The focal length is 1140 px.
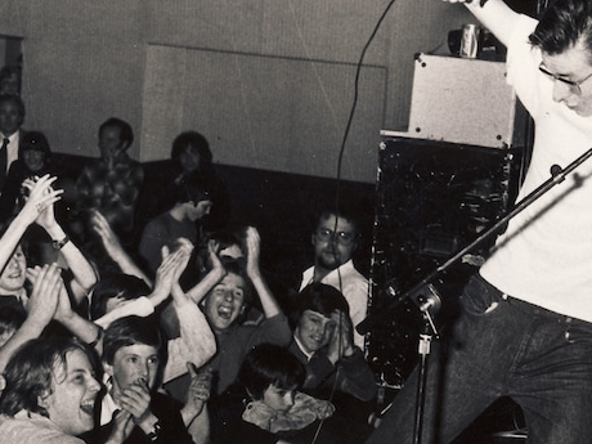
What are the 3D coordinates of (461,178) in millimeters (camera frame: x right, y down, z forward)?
(588, -156, 4028)

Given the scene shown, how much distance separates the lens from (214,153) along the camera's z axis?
17.0ft

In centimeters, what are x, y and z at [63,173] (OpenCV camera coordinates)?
(-96, -20, 472)

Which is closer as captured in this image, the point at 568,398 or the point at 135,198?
the point at 568,398

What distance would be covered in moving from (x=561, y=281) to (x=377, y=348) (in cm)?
184

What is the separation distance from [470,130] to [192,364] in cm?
140

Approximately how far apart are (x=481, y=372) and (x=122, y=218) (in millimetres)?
2352

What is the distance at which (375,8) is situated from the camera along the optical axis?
4.87 metres

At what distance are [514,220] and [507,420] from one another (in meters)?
1.87

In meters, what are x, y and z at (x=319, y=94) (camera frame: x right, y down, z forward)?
(0.11, -0.56, 5.07)

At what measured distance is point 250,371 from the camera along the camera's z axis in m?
4.46

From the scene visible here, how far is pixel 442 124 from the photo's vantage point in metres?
4.06

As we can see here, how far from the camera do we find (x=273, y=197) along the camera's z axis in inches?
195

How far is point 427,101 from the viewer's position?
4.05 m

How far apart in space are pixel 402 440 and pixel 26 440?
1422mm

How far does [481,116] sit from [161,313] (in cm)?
146

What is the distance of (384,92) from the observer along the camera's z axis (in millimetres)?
4907

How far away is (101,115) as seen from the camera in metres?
5.07

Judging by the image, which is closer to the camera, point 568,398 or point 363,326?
point 568,398

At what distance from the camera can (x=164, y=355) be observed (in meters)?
4.31
